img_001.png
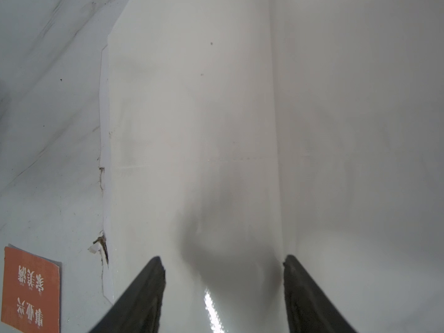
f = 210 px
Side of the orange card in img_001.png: left.
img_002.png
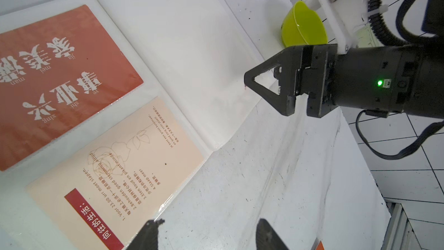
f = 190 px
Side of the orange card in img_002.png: left.
